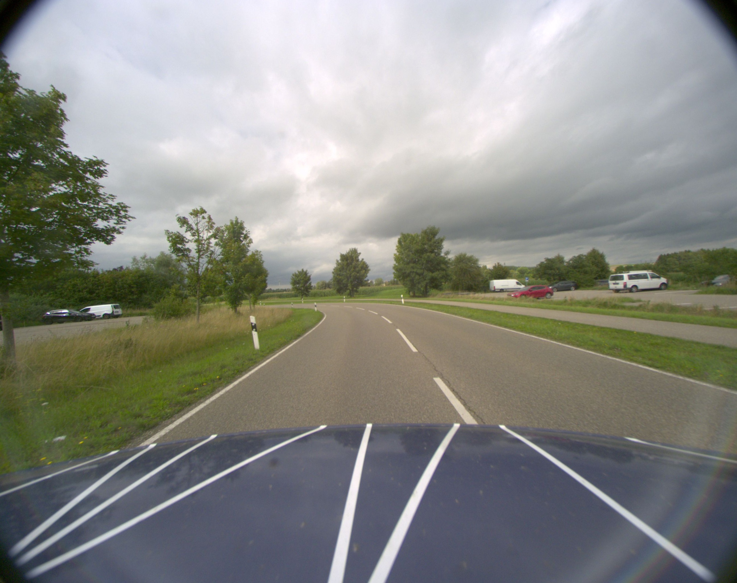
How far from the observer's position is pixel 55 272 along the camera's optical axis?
643 cm

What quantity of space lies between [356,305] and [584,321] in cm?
2459

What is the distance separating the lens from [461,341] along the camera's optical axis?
7.85 metres

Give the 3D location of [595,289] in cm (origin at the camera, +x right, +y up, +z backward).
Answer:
(2955, 65, -3387)

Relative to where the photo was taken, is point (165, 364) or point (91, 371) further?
point (165, 364)

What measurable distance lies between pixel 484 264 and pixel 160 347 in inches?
2059

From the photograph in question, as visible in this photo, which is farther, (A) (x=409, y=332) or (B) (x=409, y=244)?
(B) (x=409, y=244)

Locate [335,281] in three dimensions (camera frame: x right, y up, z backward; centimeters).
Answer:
(-811, 315, -6104)

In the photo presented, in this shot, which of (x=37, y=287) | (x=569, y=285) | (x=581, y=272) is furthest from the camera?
(x=581, y=272)

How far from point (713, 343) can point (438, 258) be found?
32.7 metres

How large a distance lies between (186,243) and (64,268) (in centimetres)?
764

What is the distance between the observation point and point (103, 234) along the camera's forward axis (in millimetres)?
6781

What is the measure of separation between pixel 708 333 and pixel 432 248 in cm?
3232

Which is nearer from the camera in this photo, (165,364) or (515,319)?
(165,364)

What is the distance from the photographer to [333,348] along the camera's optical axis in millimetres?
8038

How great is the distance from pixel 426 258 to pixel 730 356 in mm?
32568

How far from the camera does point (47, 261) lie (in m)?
6.40

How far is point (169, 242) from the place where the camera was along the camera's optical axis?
13.2 metres

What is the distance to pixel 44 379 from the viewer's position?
5.89 metres

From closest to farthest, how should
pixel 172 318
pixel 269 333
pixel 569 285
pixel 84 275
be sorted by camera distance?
pixel 84 275
pixel 269 333
pixel 172 318
pixel 569 285

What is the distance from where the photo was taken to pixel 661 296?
818 inches

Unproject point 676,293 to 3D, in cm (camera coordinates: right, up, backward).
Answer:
(2666, 11, -2250)

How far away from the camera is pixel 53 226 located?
5525 millimetres
